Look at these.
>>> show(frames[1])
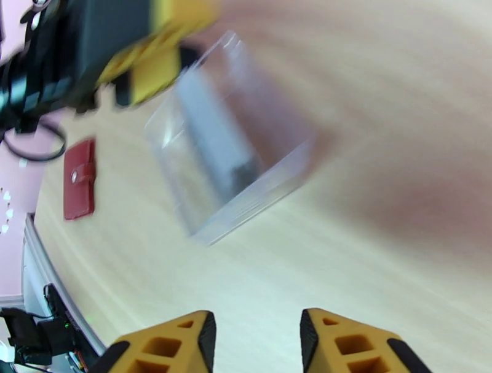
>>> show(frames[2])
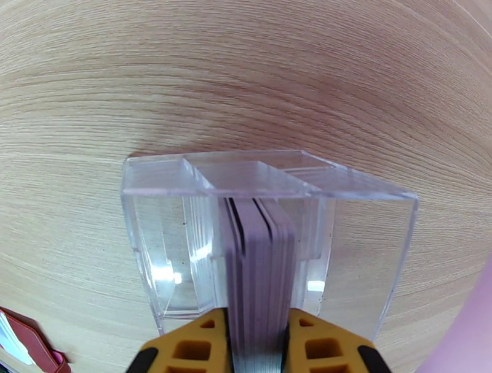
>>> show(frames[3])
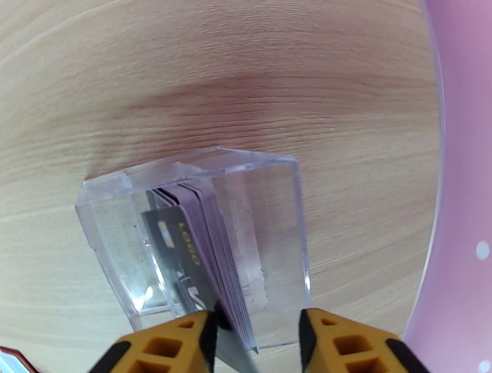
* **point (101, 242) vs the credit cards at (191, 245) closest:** The credit cards at (191, 245)
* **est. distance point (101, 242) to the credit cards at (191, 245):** 10 centimeters
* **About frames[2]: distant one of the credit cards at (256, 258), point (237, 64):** Point (237, 64)
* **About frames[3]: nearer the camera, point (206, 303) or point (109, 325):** Point (206, 303)
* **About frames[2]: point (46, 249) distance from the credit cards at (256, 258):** 16 centimeters
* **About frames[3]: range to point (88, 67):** 12 centimeters
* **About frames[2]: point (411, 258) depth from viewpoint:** 17 centimeters
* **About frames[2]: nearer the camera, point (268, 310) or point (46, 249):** Point (268, 310)
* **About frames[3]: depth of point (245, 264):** 17 centimeters
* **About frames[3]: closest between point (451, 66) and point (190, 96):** Point (190, 96)
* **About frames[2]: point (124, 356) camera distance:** 17 centimeters
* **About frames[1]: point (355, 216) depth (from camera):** 17 centimeters
